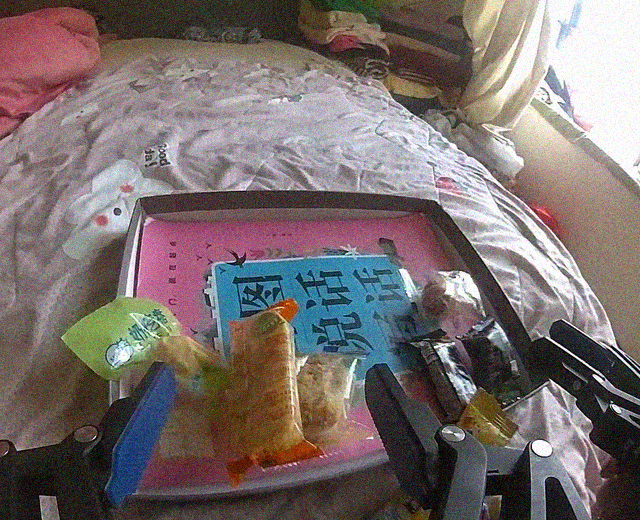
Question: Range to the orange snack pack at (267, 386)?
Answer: about 14.0 centimetres

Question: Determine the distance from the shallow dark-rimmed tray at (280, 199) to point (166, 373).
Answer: about 21.4 centimetres

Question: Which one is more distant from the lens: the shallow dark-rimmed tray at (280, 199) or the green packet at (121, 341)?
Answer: the shallow dark-rimmed tray

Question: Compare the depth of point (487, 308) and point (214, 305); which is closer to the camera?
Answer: point (214, 305)

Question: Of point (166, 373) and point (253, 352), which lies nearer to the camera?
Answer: point (166, 373)

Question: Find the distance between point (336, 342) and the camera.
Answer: about 22.1 centimetres

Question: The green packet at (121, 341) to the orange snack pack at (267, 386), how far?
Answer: about 8.2 centimetres

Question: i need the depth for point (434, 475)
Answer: about 6.3 centimetres

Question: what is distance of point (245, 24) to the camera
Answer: about 145.2 centimetres

